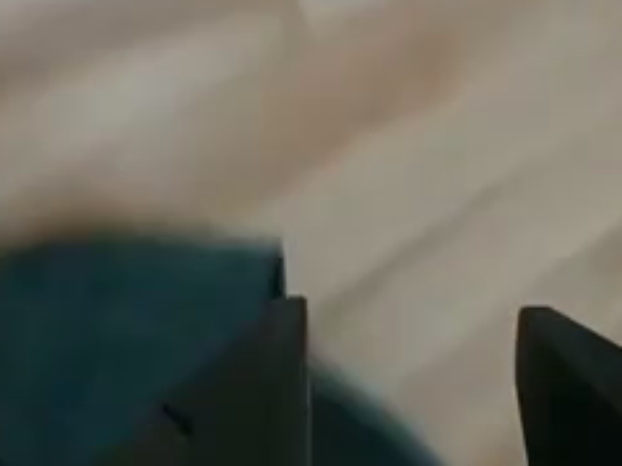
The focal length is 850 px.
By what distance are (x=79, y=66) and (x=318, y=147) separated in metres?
0.085

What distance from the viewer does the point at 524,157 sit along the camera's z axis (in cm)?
33.2

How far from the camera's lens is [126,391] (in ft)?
0.884

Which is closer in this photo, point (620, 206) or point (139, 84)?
point (139, 84)

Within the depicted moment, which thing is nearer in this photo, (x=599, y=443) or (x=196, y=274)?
(x=599, y=443)

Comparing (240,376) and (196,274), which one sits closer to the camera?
(240,376)

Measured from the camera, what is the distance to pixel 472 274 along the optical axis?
0.330 meters

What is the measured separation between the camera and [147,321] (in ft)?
0.896

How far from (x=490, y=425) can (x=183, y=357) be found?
13.8 centimetres

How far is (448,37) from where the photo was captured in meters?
0.309

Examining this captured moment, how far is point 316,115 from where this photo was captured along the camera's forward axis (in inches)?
11.50

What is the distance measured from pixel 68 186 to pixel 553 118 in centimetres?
19.0

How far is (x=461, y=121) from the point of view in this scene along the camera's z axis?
0.317 m

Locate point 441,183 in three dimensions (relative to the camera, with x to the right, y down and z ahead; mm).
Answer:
(50, -19, 318)

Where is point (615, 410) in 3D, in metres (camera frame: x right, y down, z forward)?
(0.028, 0.016, 0.076)

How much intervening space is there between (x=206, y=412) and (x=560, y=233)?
0.294 m

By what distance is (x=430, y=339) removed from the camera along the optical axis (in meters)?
0.326

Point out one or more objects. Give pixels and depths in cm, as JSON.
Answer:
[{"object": "hat", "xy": [29, 365], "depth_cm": 25.8}]
